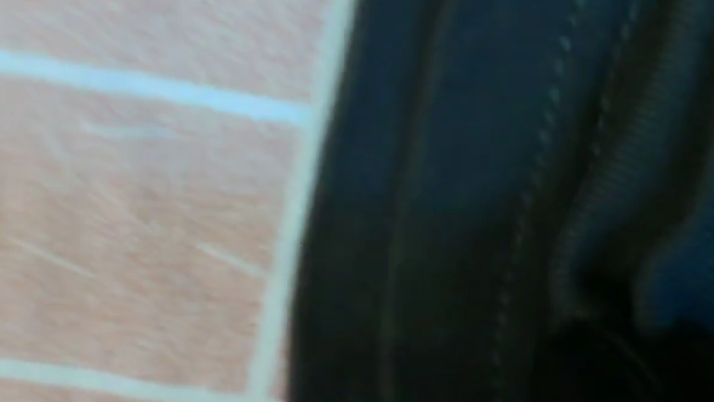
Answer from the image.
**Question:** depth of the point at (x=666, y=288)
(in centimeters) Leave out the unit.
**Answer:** 12.5

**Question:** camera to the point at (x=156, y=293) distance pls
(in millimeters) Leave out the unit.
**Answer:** 131

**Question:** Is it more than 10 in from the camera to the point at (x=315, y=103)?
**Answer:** no

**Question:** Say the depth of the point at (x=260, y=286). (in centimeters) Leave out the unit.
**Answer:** 13.2

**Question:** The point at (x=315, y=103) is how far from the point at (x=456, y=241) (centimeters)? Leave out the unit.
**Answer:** 2.2

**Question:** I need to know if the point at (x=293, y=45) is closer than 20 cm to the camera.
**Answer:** yes

